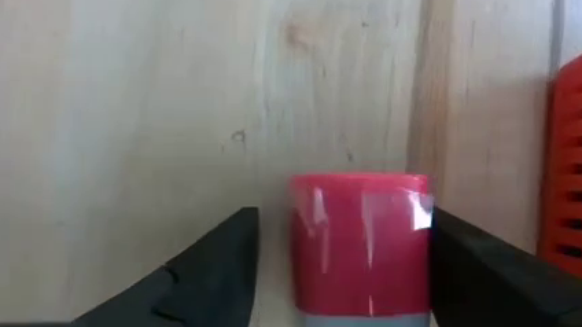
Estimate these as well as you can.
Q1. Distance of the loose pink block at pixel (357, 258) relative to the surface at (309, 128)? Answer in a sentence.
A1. That's roughly 4.0 centimeters.

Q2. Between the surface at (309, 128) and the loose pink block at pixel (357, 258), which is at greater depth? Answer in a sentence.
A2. The surface at (309, 128) is more distant.

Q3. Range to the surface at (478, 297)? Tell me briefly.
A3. 7.8 centimeters.

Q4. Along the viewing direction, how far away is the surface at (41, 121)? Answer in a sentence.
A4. That's 10.3 centimeters.

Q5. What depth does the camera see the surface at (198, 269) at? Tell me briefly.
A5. 7.3 centimeters from the camera.

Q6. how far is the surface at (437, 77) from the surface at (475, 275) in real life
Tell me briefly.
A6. 6.3 centimeters

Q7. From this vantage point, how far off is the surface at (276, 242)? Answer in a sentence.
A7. The depth is 11.4 centimeters.

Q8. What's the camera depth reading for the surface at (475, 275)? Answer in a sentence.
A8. It's roughly 7.8 centimeters from the lens.

